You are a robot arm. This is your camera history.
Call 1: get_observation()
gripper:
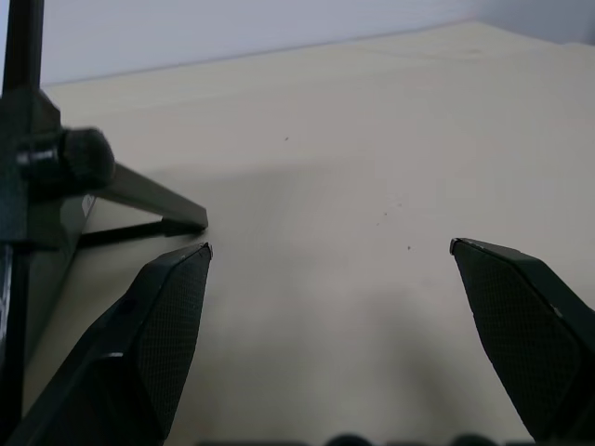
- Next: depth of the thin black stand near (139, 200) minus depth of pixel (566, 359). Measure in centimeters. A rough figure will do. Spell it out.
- Seven centimetres.
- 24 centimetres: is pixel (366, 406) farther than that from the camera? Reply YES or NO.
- NO.
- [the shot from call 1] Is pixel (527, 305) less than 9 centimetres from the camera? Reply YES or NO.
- YES.
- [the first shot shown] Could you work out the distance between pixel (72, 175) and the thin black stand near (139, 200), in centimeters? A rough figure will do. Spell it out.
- Five centimetres.
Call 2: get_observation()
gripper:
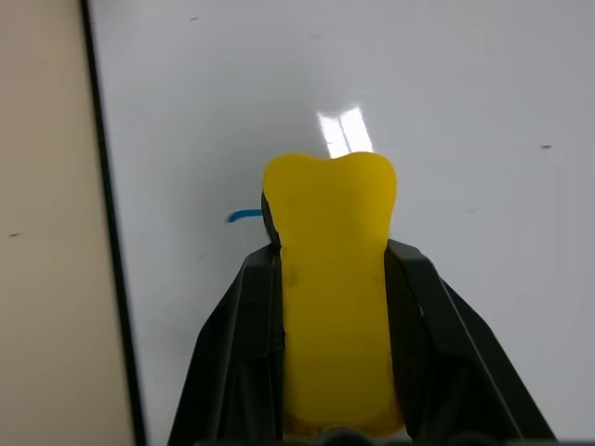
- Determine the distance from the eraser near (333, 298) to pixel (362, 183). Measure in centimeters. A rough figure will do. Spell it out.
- Three centimetres.
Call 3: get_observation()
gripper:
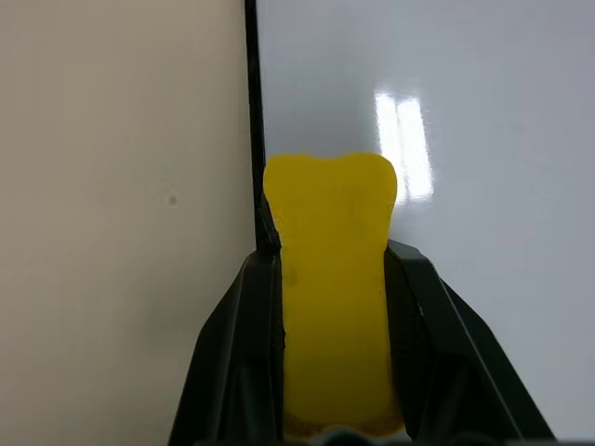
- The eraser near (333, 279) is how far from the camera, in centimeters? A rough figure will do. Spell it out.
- Eight centimetres.
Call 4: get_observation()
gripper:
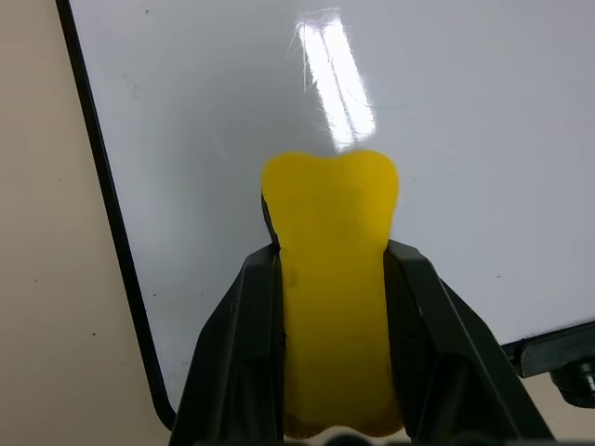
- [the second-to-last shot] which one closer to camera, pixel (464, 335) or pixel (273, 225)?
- Pixel (464, 335).
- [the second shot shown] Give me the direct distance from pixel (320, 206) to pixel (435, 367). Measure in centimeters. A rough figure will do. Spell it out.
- Four centimetres.
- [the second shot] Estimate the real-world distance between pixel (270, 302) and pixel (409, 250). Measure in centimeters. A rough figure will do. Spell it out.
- Four centimetres.
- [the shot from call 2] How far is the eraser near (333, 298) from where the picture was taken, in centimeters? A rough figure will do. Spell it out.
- Eight centimetres.
